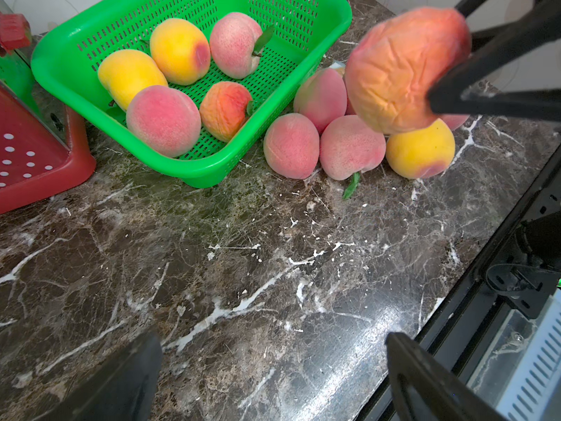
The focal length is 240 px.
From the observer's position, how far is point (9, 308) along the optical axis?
238 millimetres

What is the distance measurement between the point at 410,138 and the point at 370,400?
29.1cm

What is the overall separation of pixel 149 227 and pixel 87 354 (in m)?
0.134

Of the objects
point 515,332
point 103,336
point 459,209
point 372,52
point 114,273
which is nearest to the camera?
point 372,52

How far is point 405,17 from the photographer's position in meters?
0.154

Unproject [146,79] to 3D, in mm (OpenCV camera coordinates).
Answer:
(-169, -155, 291)

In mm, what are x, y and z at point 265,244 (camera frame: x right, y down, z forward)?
(-20, 40, 299)

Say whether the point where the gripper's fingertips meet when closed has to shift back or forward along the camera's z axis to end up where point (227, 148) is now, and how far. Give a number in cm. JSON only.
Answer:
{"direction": "forward", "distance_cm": 13.4}

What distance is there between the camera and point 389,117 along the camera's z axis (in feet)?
0.529

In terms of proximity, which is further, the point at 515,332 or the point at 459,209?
the point at 459,209

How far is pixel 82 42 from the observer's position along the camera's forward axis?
0.283m

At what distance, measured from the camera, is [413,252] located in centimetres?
32.2

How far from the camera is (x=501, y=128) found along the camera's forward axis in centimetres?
43.5

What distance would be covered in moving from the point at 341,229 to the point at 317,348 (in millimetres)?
138

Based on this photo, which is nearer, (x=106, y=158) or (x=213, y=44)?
(x=106, y=158)

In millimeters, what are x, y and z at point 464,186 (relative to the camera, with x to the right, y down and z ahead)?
(283, -35, 375)

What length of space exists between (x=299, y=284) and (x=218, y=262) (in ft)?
0.330

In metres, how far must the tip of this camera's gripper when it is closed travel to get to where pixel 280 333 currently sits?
0.185

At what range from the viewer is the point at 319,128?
1.093 feet

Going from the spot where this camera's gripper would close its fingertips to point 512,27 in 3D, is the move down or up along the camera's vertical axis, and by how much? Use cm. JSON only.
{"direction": "up", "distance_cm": 12.9}

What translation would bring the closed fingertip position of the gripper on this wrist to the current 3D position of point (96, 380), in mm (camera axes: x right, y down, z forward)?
(-49, -4, -30)

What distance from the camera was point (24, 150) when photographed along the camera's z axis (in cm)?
22.5

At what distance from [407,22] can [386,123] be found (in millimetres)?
57

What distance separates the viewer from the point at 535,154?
420 millimetres

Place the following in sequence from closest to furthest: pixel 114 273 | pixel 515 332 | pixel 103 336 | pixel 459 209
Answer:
pixel 103 336, pixel 114 273, pixel 515 332, pixel 459 209

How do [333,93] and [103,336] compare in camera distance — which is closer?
[103,336]

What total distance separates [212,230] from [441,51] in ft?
0.866
